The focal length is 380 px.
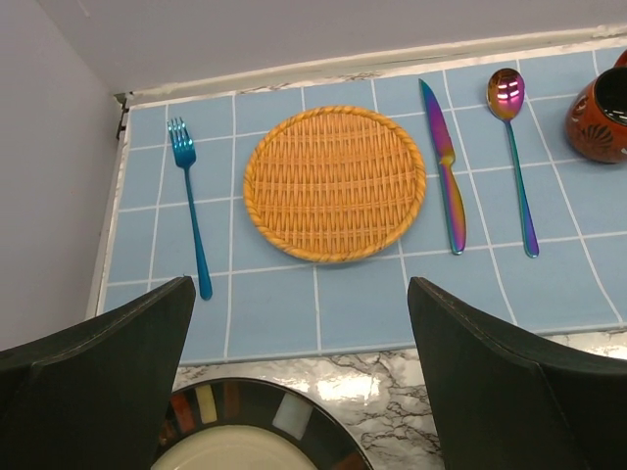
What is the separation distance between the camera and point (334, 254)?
0.345m

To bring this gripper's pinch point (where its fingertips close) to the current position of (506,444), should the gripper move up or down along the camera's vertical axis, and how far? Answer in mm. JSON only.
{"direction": "down", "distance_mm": 21}

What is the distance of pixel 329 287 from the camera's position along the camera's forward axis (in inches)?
13.96

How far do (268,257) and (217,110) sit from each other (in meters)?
0.204

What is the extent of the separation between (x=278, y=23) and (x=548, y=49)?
314 mm

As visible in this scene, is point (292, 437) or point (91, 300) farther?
point (91, 300)

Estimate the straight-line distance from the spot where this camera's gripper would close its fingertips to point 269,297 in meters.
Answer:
0.214

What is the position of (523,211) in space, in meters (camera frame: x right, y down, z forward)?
(0.198, -0.027, 0.363)

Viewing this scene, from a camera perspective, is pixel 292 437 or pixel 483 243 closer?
pixel 292 437

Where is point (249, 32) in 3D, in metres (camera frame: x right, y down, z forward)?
(-0.078, -0.242, 0.445)

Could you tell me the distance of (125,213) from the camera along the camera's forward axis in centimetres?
41.3

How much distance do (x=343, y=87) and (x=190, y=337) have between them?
0.320 m

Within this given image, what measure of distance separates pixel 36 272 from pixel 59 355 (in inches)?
13.61

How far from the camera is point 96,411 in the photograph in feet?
0.279

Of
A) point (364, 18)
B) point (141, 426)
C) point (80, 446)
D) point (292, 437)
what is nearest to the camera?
point (80, 446)

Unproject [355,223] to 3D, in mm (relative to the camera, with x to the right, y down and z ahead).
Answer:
(37, -15, 365)

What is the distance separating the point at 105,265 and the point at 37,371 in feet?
1.196

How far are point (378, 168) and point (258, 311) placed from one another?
0.601 ft

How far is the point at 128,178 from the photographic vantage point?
1.416ft

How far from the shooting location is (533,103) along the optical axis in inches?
16.24

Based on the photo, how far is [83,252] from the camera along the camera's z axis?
0.416 metres

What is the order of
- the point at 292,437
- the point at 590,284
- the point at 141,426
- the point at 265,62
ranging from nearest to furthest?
the point at 141,426, the point at 292,437, the point at 590,284, the point at 265,62

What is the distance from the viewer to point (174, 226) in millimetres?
400

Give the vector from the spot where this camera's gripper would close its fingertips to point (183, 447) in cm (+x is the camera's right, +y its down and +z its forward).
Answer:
(-9.1, 13.5, 13.1)

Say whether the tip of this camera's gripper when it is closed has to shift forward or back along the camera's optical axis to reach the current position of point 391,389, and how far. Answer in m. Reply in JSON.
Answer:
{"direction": "forward", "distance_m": 0.167}

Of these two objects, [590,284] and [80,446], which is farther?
[590,284]

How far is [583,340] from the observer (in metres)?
0.314
